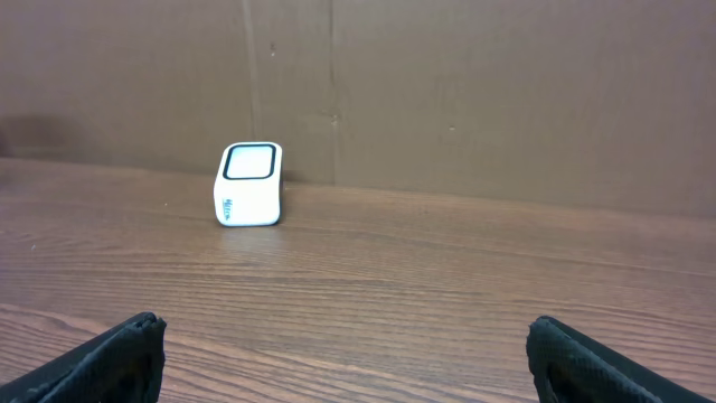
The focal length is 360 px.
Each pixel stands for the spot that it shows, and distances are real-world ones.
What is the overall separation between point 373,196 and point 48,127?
2.308 feet

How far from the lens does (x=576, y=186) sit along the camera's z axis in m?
0.569

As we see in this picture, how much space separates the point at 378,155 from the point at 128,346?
556mm

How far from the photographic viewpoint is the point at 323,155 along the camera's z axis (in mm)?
639

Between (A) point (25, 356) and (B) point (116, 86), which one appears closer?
(A) point (25, 356)

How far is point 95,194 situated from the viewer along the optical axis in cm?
61.7

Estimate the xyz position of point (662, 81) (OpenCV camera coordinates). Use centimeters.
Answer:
(42.0, -16.2, 49.0)

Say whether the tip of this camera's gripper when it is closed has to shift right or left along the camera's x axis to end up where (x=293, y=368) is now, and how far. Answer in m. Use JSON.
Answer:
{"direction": "left", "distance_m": 0.051}

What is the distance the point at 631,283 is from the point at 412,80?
0.388 meters

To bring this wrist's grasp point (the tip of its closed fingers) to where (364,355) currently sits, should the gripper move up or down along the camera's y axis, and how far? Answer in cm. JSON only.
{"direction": "down", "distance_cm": 10.0}

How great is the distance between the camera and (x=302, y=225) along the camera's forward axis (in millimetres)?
523

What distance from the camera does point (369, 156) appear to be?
622mm

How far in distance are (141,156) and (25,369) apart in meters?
0.513

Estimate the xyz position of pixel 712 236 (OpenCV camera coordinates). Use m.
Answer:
(0.498, 0.051, 0.501)

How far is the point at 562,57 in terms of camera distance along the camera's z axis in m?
0.503

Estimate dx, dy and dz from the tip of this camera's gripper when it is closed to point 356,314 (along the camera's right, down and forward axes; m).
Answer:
(0.002, 0.079, 0.266)

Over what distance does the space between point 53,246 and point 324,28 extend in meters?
0.482

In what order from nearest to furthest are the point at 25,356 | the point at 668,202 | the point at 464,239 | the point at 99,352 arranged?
1. the point at 99,352
2. the point at 25,356
3. the point at 464,239
4. the point at 668,202

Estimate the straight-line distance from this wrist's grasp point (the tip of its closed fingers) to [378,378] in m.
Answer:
0.228

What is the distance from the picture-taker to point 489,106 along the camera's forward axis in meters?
0.549

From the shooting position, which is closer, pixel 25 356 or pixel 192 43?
pixel 25 356

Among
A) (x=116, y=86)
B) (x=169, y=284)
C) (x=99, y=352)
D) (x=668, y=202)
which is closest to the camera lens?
(x=99, y=352)

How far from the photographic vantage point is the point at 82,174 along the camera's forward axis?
706 millimetres

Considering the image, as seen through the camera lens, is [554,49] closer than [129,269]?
No

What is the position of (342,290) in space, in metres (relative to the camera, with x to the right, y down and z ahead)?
(-0.013, 0.098, 0.393)

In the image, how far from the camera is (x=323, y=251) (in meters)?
0.462

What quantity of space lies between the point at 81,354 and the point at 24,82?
93.2cm
